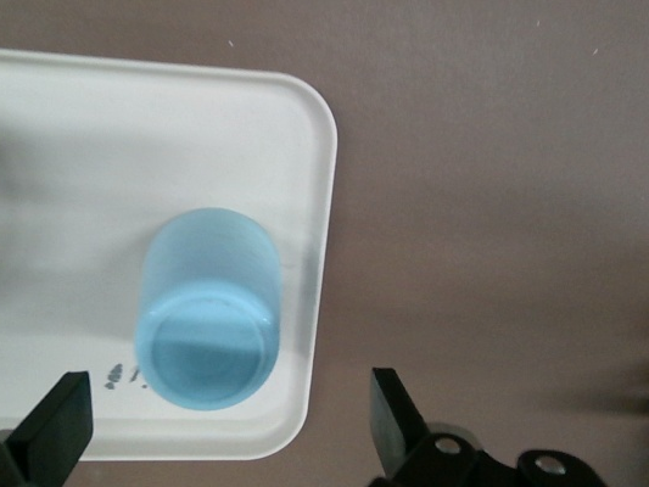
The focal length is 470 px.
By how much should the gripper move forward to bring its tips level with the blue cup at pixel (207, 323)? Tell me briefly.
0.4 inches forward.

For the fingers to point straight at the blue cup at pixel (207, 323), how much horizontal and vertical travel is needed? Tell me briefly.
The offset is 0.4 inches to the left and 0.6 inches up.

